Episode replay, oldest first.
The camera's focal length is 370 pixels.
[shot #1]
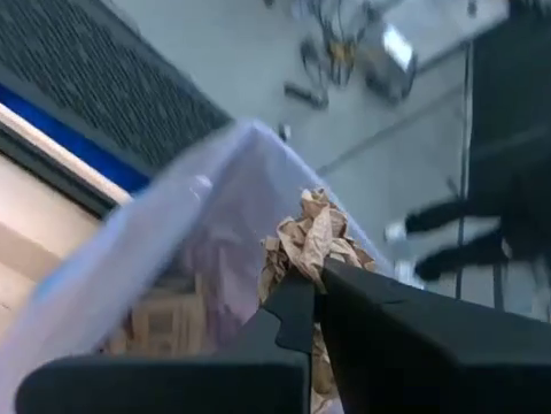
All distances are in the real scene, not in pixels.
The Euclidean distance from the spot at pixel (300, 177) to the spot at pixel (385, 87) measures 2.6 m.
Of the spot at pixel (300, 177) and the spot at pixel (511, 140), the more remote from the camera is the spot at pixel (511, 140).
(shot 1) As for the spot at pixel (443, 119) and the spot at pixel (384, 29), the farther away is the spot at pixel (443, 119).
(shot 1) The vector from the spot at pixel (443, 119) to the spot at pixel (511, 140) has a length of 0.7 m.
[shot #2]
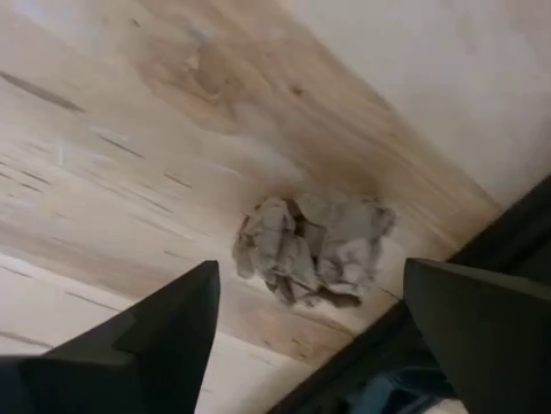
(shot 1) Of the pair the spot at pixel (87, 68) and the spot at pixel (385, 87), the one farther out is the spot at pixel (385, 87).
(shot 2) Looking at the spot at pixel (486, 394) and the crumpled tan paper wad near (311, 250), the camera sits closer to the spot at pixel (486, 394).
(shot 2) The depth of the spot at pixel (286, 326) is 0.2 m.
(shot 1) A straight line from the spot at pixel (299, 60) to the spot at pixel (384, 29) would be 0.9 m long.
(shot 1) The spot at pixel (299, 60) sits 2.1 m from the camera.
